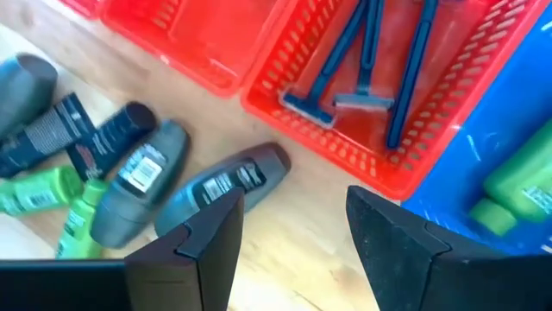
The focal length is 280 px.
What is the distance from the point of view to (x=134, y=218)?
224mm

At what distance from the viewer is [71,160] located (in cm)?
26.8

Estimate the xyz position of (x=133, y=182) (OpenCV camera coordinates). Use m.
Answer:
(-0.112, 0.021, 0.221)

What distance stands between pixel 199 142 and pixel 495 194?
0.217 meters

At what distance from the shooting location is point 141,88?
9.91 inches

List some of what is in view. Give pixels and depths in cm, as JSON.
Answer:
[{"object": "green tube", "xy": [517, 183], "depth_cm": 16.8}]

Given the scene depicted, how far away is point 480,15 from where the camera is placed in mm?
184

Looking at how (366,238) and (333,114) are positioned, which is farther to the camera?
(333,114)

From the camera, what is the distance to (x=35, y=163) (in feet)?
0.877

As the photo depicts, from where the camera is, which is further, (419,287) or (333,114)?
(333,114)

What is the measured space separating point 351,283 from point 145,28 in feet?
0.822

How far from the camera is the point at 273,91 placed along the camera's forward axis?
0.199m

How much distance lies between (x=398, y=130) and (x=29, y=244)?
14.94 inches

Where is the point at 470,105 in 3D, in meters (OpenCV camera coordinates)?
(0.100, -0.026, 0.143)

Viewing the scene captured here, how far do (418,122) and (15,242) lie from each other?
0.412m

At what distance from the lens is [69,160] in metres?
0.273

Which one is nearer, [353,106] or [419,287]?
[419,287]

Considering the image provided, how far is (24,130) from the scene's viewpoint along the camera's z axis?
25.9 cm
